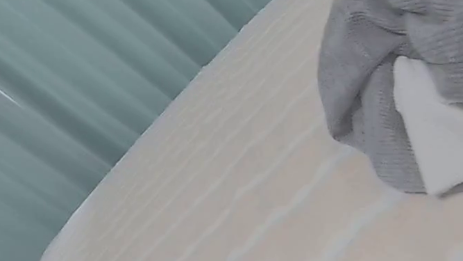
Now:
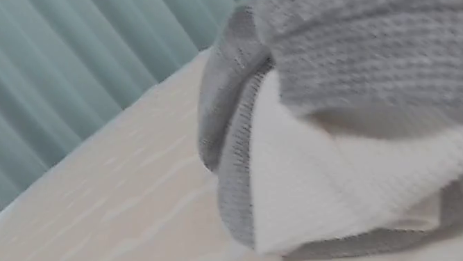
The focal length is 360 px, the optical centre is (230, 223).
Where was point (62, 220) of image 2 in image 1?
[179, 206]
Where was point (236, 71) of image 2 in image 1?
[366, 64]
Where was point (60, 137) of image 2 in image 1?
[113, 134]
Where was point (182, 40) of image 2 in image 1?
[217, 22]
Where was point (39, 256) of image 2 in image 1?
[171, 239]
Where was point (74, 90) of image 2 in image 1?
[120, 87]
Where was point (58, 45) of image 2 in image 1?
[97, 47]
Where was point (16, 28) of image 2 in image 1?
[52, 39]
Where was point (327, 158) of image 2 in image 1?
out of view
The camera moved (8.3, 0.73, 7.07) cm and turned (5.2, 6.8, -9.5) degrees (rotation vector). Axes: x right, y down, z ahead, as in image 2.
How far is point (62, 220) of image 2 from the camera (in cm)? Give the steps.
Match in image 1: (179, 206)
Lens distortion: too large to triangulate
Depth ≈ 44.3 cm
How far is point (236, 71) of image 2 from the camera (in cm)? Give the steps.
Match in image 1: (366, 64)
Lens distortion: too large to triangulate
Depth ≈ 19.2 cm
